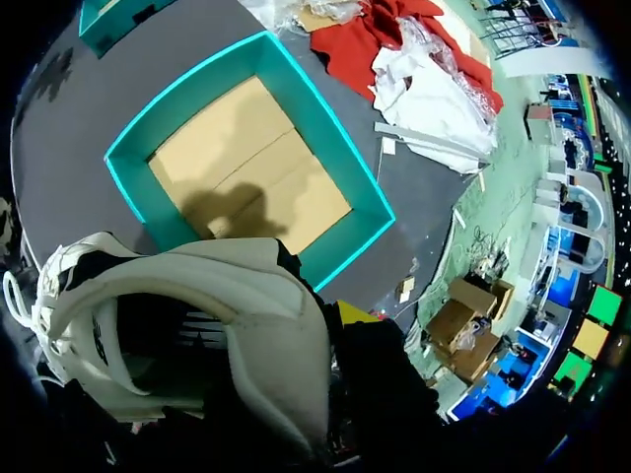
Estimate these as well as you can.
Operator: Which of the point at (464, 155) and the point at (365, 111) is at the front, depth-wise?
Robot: The point at (365, 111).
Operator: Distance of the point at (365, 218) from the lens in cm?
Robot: 38.1 centimeters.
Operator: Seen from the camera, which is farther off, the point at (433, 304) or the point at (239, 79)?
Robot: The point at (433, 304).
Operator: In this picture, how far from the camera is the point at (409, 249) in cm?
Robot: 54.5 centimeters.
